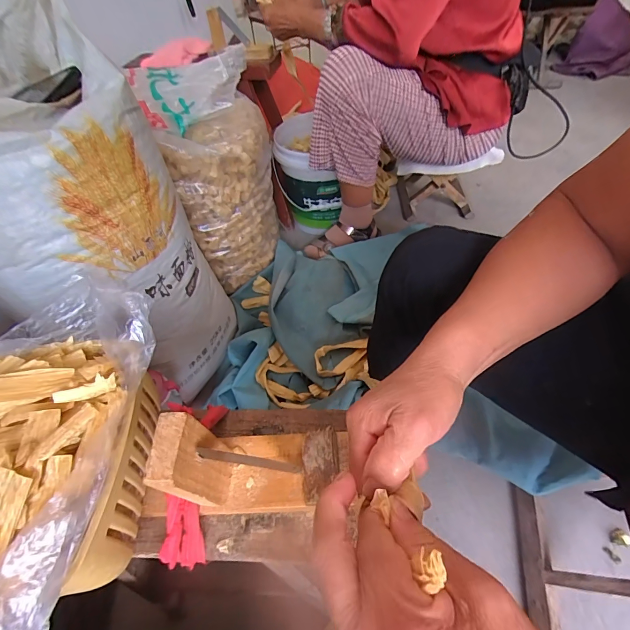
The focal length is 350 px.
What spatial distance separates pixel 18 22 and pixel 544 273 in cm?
67.3

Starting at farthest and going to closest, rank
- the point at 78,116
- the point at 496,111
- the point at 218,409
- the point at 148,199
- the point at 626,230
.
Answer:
the point at 496,111 → the point at 148,199 → the point at 78,116 → the point at 218,409 → the point at 626,230

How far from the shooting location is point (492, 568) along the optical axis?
21.33 inches

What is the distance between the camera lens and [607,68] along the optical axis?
162.0cm

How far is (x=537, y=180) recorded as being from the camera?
1.188 m

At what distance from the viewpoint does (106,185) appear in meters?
0.428

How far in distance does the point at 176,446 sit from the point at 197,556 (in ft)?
0.447

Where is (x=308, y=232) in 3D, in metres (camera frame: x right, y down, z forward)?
(-0.022, -0.266, 1.132)

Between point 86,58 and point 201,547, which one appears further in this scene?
point 86,58

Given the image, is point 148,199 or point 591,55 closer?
point 148,199

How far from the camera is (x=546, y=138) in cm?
144.1

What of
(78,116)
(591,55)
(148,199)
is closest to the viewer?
(78,116)

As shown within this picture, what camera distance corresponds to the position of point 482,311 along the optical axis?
0.869ft

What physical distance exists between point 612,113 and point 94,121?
1.785m

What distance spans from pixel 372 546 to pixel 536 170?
1.378 metres

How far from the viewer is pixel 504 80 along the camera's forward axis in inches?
29.33

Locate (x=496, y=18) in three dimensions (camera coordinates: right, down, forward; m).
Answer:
(0.357, -0.583, 0.690)

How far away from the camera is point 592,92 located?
149.1cm

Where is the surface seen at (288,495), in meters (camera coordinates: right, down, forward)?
(-0.021, 0.146, 0.285)

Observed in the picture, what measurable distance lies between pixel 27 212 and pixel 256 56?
70.8cm

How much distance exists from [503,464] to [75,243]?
2.220ft

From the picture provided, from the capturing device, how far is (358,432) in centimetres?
22.9
